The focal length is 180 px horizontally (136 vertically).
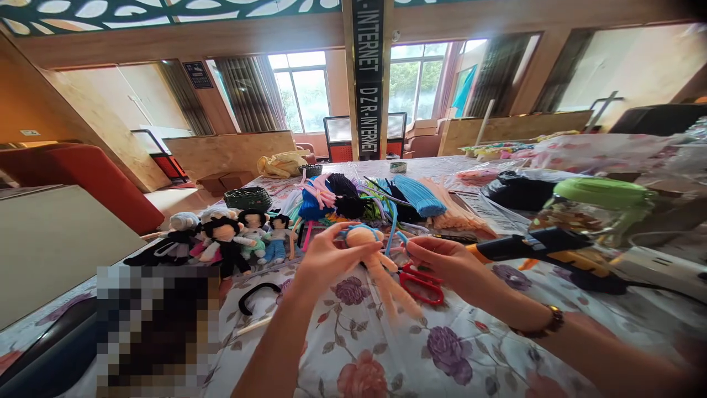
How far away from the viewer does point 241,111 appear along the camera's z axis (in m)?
2.278

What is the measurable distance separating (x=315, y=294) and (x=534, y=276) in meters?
0.340

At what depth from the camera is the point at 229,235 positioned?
31.8 centimetres

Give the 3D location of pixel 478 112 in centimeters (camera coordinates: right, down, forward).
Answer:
(161.9, -146.3, 216.2)

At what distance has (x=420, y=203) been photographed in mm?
412

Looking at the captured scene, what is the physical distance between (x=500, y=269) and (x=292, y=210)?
46.1cm

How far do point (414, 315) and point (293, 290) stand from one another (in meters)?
0.130

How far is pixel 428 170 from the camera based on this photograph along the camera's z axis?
2.949 ft

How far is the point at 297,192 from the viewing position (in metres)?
0.622

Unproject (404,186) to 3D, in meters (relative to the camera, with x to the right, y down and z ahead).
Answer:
(0.179, -0.065, 0.544)

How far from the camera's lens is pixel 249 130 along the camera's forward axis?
2.491 m

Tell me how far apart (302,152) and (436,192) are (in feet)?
2.511

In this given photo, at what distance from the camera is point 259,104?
90.09 inches

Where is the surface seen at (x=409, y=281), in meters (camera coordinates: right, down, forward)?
(0.100, 0.166, 0.276)

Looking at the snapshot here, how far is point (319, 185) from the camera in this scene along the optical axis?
1.614 feet

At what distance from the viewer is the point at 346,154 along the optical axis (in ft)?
9.438
